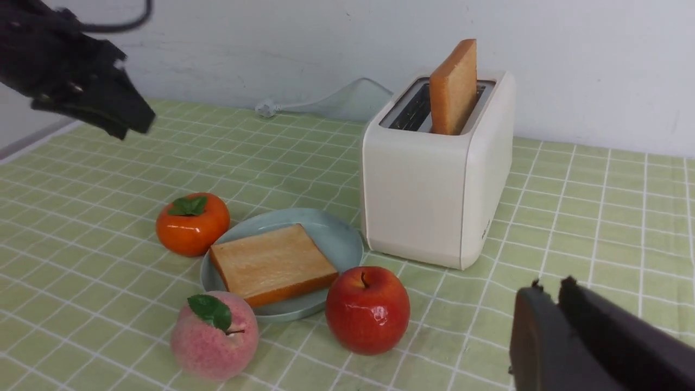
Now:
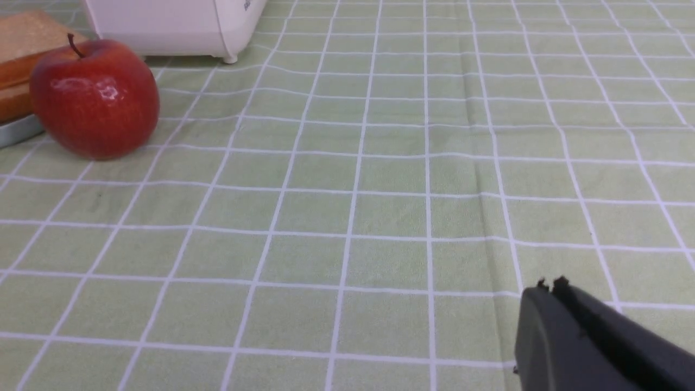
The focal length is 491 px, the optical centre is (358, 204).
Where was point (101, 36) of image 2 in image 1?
[369, 242]
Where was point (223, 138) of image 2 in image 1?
[452, 356]
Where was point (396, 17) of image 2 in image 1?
[614, 242]
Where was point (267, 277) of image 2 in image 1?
out of view
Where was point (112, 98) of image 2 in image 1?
[380, 319]
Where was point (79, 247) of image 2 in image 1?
out of view
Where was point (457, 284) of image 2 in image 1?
out of view
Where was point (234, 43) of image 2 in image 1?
[468, 262]
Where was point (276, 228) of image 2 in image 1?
out of view
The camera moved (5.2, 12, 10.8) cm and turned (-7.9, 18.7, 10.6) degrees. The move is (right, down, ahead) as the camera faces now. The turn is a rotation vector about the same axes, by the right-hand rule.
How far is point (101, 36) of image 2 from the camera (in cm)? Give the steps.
In image 1: (369, 242)
Lens distortion: small
Without the rotation = (369, 242) rotated by (7.9, -18.7, -10.6) degrees = (206, 187)
Parallax in y = 187 - 36 = 151 px
Pixels from centre = 187 - 204 = -17 px
Depth = (focal length × move down - pixels from centre × move ahead) / parallax = (491 × 12 - (-17) × 10.8) / 151 = (5892 - (-183.6)) / 151 = 6075.6 / 151 = 40.2 cm
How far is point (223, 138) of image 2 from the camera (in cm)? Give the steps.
In image 1: (452, 356)
Lens distortion: small
Without the rotation = (452, 356) rotated by (7.9, -18.7, -10.6) degrees = (310, 278)
Parallax in y = 278 - 138 = 140 px
Pixels from centre = 278 - 204 = 74 px
Depth = (focal length × move down - pixels from centre × move ahead) / parallax = (491 × 12 - 74 × 10.8) / 140 = (5892 - 799.2) / 140 = 5092.8 / 140 = 36.4 cm
